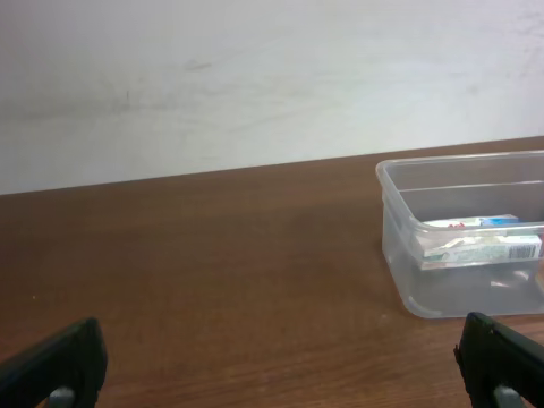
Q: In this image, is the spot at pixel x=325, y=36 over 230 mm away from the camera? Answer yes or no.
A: yes
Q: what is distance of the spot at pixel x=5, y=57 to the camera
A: about 52.3 cm
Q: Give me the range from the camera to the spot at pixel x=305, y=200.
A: about 51.8 cm
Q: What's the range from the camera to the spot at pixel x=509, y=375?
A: about 7.3 cm
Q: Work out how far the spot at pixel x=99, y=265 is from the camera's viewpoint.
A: about 42.0 cm
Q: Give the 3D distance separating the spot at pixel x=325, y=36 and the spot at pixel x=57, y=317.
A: about 50.2 cm
